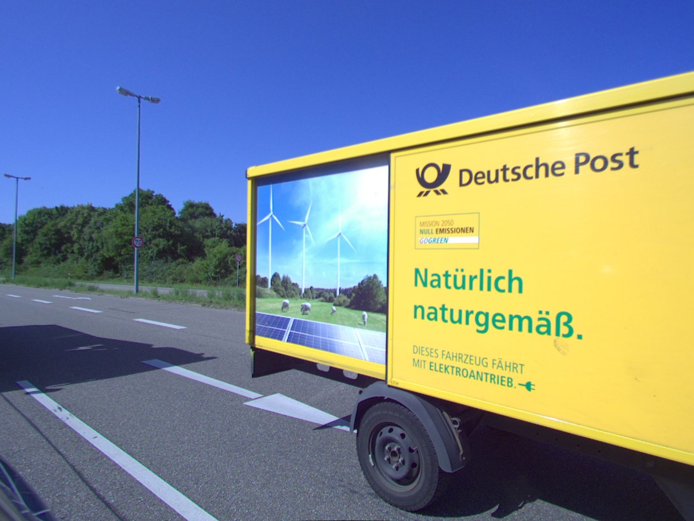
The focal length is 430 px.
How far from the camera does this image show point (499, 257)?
7.19ft

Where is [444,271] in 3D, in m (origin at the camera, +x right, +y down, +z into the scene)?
(0.54, 0.06, 2.37)

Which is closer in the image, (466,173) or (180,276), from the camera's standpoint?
(466,173)

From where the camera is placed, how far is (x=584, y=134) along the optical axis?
192 cm

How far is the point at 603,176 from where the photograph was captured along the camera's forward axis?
188 centimetres

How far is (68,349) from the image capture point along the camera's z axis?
8.18 m

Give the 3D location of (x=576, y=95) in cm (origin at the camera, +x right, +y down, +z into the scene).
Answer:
(102, -71, 191)

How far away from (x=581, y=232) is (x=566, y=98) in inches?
23.2

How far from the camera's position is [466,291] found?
2289mm

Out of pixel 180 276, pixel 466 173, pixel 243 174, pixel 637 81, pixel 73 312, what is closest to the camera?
pixel 637 81

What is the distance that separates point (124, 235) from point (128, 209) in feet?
21.0

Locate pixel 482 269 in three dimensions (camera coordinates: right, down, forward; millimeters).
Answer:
(704, 47, 2236)

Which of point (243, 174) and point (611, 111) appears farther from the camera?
point (243, 174)

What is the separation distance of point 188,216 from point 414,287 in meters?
71.3

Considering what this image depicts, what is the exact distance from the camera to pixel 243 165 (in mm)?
3475

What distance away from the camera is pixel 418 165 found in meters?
2.50

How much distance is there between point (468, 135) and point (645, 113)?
0.78 metres

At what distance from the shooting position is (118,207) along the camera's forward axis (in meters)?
58.7

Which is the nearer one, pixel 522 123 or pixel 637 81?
pixel 637 81

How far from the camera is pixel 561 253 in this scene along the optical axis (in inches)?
78.5

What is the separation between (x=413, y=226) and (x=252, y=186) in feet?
5.24

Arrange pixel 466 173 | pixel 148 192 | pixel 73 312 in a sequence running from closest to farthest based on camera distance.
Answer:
pixel 466 173, pixel 73 312, pixel 148 192

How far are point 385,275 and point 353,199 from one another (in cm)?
57
